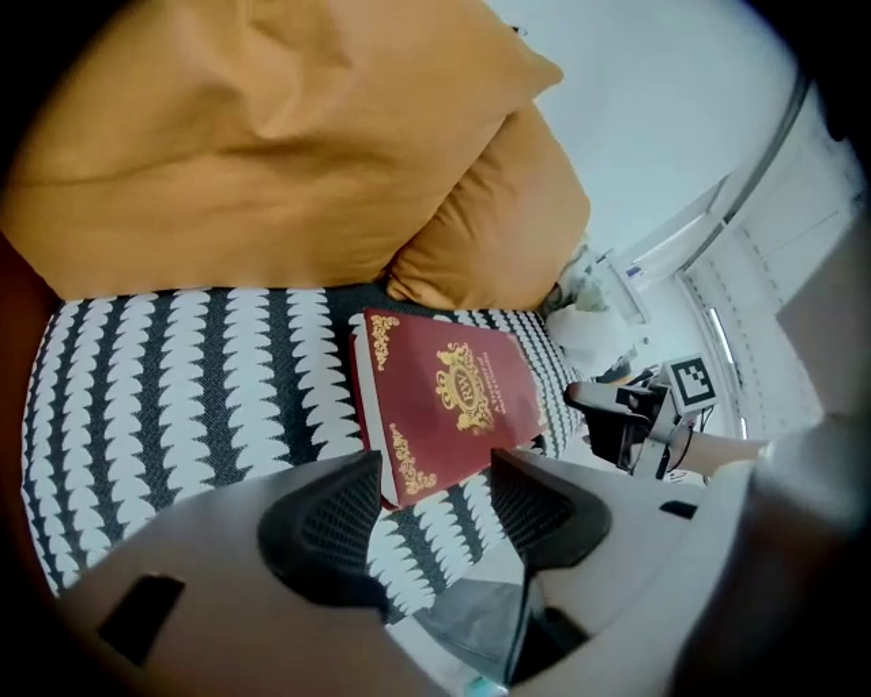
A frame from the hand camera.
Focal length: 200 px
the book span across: 0.166 metres.
